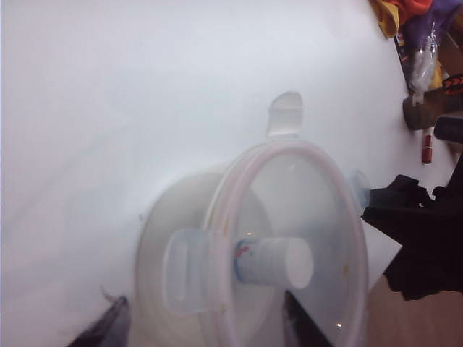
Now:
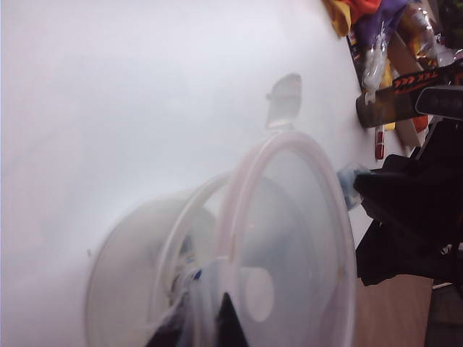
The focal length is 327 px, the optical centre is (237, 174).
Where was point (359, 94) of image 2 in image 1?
[406, 95]
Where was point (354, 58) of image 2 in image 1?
[402, 59]
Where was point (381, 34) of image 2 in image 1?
[431, 35]
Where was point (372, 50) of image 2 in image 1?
[421, 51]
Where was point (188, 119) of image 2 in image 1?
[231, 105]
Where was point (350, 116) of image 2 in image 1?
[396, 118]
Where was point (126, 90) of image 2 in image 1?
[177, 74]
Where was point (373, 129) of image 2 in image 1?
[421, 132]
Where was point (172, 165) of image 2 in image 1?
[215, 146]
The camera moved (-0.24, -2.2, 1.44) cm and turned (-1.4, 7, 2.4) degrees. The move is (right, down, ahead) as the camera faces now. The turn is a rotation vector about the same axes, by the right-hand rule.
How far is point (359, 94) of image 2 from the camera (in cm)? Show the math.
Same point in image 1: (406, 95)
Lens distortion: small
Corrected for the turn = (406, 95) rotated by (1.4, -7, -2.4) degrees = (356, 85)
Disparity in y = 85 - 94 = -9 px, too small to triangulate
Depth by eye ≈ 70.3 cm
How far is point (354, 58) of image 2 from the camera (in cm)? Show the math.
Same point in image 1: (402, 59)
Lens distortion: small
Corrected for the turn = (402, 59) rotated by (1.4, -7, -2.4) degrees = (351, 50)
Disparity in y = 50 - 58 = -8 px, too small to triangulate
Depth by eye ≈ 70.0 cm
